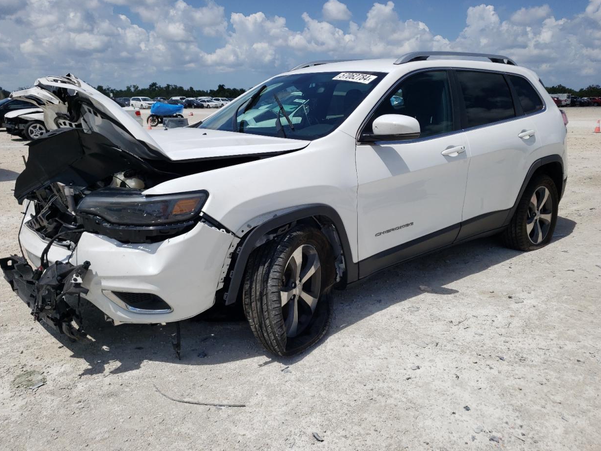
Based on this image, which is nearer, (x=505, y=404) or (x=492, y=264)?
(x=505, y=404)

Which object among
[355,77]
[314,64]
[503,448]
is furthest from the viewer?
[314,64]

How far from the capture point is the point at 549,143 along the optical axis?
200 inches

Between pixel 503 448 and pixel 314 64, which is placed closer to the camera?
pixel 503 448

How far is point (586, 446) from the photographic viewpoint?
2.49m

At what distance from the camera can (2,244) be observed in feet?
18.4

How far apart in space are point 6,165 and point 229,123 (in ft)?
32.5

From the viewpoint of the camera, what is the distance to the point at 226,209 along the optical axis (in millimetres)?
2854

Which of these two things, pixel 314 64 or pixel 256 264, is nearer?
pixel 256 264

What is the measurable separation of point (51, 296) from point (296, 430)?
1.51 metres

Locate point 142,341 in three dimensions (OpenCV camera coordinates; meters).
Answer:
(-1.07, 0.78, 3.53)

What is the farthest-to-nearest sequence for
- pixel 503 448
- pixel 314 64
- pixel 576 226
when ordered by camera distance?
pixel 576 226
pixel 314 64
pixel 503 448

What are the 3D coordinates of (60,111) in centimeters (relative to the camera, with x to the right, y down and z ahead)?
(-150, -71, 327)

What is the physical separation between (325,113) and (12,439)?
267 cm

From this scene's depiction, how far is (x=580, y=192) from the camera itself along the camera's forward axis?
8.04m

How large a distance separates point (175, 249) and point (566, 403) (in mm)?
2250

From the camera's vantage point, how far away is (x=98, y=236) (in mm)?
2878

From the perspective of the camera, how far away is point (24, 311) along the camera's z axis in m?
3.98

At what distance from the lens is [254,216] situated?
117 inches

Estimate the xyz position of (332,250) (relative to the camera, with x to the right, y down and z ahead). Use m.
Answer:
(0.21, 0.17, 3.51)

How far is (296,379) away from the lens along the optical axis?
3.08 metres

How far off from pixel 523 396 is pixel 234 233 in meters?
1.83

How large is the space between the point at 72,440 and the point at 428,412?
5.90ft
